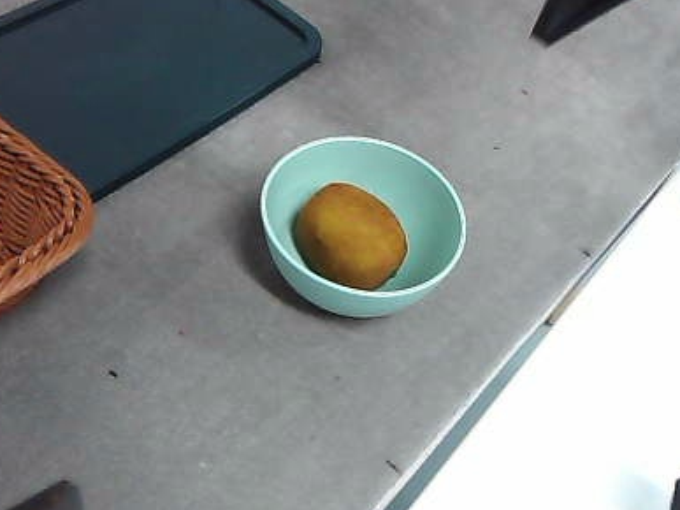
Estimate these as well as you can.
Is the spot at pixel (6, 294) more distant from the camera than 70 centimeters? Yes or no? No
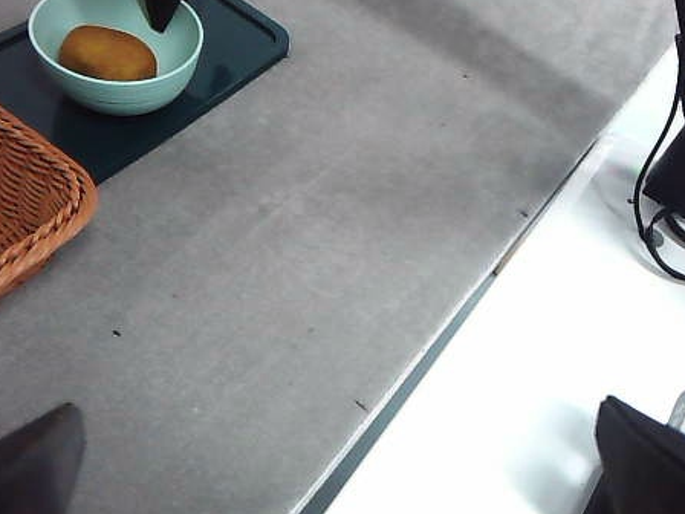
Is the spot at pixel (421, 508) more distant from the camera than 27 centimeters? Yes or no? Yes
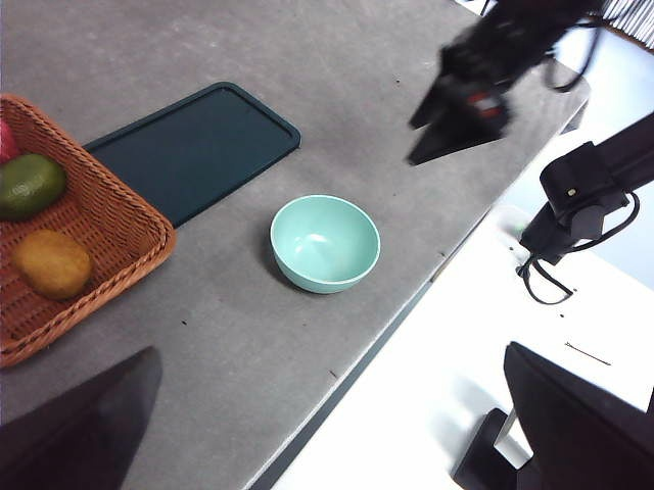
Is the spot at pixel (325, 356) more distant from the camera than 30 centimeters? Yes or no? Yes
